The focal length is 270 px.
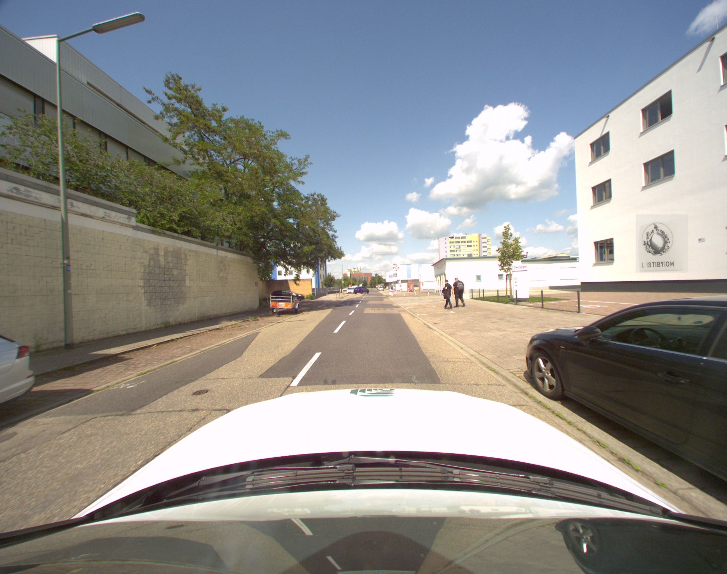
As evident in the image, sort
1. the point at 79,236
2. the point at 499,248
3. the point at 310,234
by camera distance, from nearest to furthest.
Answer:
the point at 79,236
the point at 310,234
the point at 499,248

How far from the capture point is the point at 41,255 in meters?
7.18

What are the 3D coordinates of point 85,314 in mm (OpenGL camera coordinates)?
(-8538, -876, -8210)

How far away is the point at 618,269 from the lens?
2028cm

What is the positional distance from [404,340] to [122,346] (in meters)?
8.21

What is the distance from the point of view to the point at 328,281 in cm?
7676

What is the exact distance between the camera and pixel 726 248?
14.0 metres

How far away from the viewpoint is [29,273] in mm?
6935

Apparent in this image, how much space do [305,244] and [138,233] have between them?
10195 millimetres

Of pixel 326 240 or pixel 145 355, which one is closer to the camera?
pixel 145 355

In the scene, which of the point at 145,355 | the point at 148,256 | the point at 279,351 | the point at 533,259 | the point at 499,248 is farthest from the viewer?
the point at 533,259

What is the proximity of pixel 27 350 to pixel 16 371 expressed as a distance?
0.34m

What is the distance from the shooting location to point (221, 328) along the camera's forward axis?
1205 cm

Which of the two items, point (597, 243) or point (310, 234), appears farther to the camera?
point (597, 243)

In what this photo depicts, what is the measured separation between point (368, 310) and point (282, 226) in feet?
25.6

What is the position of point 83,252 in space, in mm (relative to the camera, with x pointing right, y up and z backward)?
(-8604, 964, -8200)

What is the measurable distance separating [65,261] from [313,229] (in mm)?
13170

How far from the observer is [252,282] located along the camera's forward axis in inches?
760

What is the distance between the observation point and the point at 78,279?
8081mm

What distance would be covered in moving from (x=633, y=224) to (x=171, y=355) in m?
27.1

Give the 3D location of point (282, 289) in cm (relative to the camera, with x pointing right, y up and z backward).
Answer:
(-1178, -55, -3712)

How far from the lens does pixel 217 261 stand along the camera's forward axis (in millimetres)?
15146

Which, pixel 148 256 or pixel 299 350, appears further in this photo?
pixel 148 256
